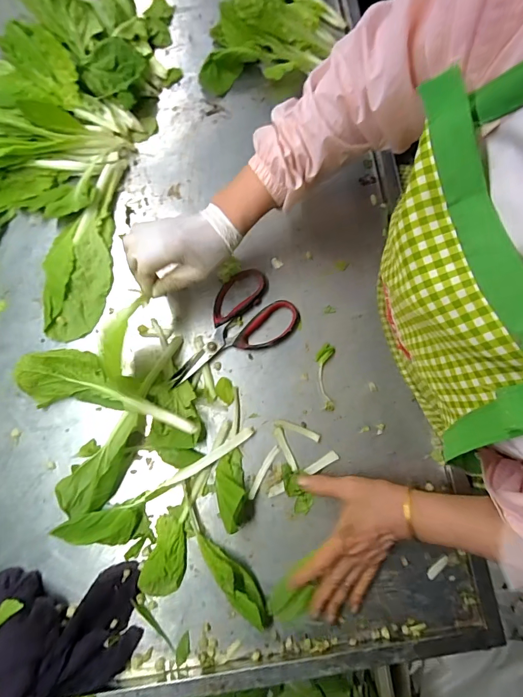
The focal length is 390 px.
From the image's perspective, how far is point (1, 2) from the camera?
609 millimetres

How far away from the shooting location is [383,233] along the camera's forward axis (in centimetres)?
54.1

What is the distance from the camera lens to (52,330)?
0.508m

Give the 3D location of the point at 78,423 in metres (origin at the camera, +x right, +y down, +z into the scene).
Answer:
(-0.232, 0.095, 0.496)

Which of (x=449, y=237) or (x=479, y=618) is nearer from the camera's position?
(x=449, y=237)

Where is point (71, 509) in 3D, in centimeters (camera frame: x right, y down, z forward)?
(-22.8, 19.3, 46.8)

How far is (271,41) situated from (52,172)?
36.2 centimetres

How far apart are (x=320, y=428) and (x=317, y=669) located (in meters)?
0.257

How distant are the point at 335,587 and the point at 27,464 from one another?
0.395 m

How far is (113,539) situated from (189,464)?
122 mm

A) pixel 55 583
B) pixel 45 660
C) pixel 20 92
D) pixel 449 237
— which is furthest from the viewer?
pixel 20 92

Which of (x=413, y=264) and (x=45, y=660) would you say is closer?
(x=413, y=264)

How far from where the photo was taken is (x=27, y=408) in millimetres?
498

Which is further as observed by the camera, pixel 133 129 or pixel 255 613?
pixel 133 129

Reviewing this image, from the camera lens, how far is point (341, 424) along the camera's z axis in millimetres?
489

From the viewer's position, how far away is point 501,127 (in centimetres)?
22.6

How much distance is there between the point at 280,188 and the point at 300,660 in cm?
51.7

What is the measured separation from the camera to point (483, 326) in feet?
0.711

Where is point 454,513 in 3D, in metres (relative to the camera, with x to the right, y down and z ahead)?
(0.192, 0.164, 0.388)

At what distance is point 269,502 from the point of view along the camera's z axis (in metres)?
0.475

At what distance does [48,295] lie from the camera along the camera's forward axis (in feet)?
1.668

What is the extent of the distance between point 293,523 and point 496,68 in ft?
1.491

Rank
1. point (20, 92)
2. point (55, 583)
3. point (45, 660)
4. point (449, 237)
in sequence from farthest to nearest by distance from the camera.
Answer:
point (20, 92), point (55, 583), point (45, 660), point (449, 237)
